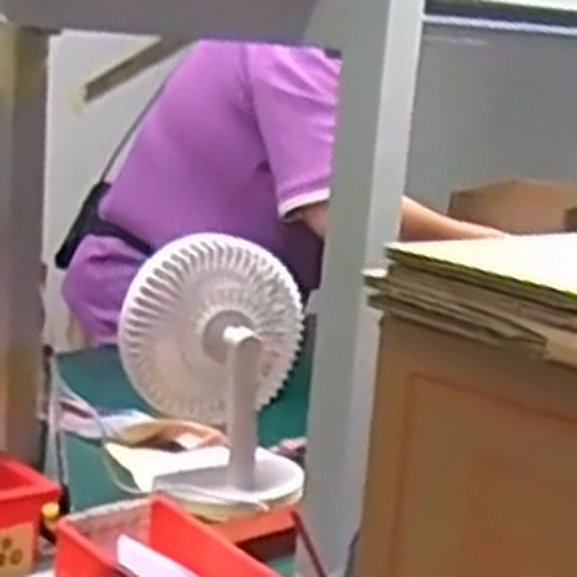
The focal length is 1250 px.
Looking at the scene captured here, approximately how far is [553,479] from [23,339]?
0.523 m

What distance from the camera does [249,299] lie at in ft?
3.409

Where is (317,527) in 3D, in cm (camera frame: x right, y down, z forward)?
(1.7, 13.8, 71.6)

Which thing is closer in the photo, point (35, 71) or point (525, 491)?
point (525, 491)

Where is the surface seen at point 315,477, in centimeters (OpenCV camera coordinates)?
(1.6, 10.9, 71.5)

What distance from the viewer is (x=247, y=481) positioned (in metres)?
1.037

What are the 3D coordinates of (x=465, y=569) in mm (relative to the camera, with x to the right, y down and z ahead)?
(74, 118, 521)

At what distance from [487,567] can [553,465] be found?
0.191ft

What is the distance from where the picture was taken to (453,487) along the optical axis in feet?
1.708

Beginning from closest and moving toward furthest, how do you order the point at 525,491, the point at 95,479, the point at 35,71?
the point at 525,491, the point at 35,71, the point at 95,479

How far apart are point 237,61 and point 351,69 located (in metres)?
0.796

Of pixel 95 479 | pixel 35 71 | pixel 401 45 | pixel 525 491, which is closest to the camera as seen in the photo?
pixel 525 491

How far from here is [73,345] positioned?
1.585 metres

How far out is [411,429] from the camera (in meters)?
0.533

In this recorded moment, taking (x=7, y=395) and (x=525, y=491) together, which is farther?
(x=7, y=395)

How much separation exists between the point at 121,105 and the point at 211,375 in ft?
1.818

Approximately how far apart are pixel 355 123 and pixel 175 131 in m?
0.875

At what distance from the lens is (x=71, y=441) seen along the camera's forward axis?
0.978m

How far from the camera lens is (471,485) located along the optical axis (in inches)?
20.26

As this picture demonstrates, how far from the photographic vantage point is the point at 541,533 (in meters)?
0.494

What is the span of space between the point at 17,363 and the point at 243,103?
605 millimetres

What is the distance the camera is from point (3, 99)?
87.1cm
